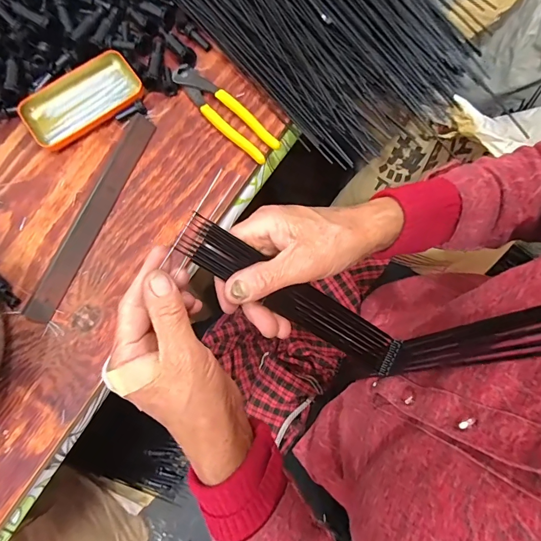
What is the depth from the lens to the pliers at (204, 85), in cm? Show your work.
Opposite edges: (179, 67), (271, 151)
True span across the line of sight ≈ 15.5 cm
Span in the image = √((271 - 179)² + (151 - 67)²) = 125 px
Focal length ≈ 370 px
Distance from the camera = focal length × true span / span in the image = 370 × 15.5 / 125 = 45.9 cm
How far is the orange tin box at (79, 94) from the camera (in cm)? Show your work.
Opposite edges: (29, 132), (134, 70)
True span across the line of sight ≈ 15.2 cm
Span in the image = √((134 - 29)² + (132 - 70)²) = 122 px
Distance from the camera = focal length × true span / span in the image = 370 × 15.2 / 122 = 46.1 cm
